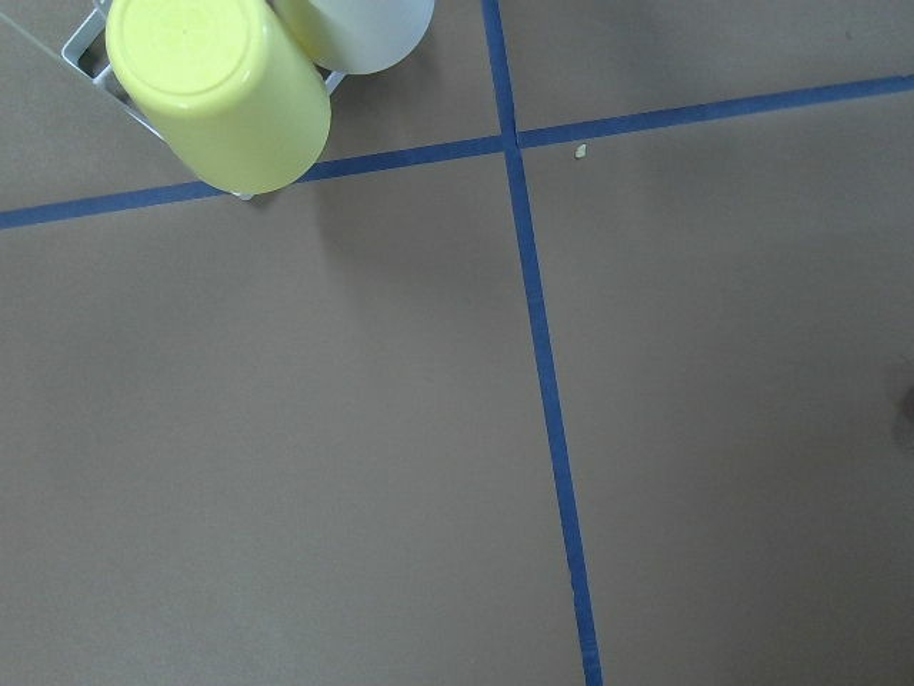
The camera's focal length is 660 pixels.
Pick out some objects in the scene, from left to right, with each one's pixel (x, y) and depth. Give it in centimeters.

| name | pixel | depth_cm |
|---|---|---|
| white rack | [102, 75] | 37.6 |
| yellow-green cup | [223, 83] | 22.7 |
| white cup | [346, 36] | 27.7 |

